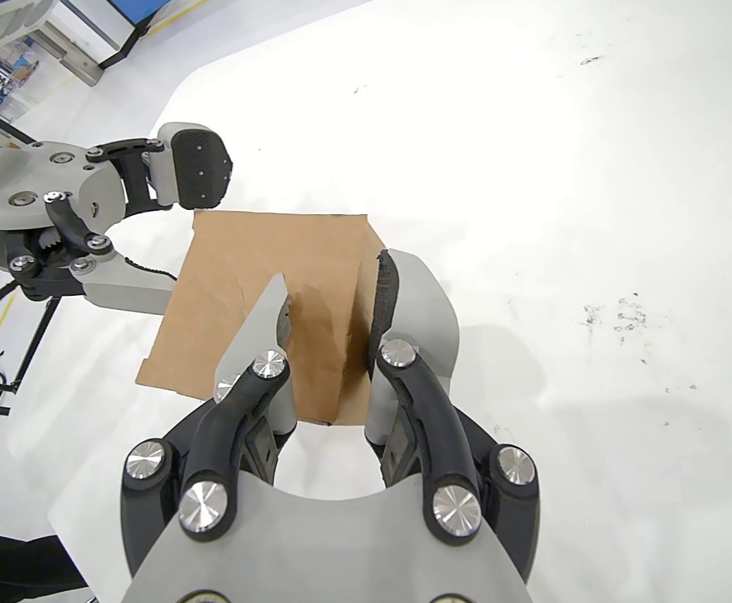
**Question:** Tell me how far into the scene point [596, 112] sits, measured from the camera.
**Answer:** 193 millimetres

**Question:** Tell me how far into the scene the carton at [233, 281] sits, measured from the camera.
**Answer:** 132 millimetres

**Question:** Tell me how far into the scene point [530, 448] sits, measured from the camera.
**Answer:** 157 millimetres

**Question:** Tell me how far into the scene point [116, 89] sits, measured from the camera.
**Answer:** 2571 millimetres

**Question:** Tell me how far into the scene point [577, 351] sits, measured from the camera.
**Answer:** 162 millimetres

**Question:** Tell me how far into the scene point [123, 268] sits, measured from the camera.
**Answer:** 139 millimetres

